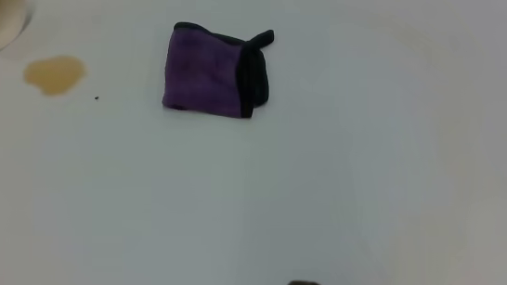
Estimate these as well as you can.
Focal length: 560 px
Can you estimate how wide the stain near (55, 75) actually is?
0.063 meters wide.
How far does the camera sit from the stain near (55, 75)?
Its depth is about 0.615 meters.
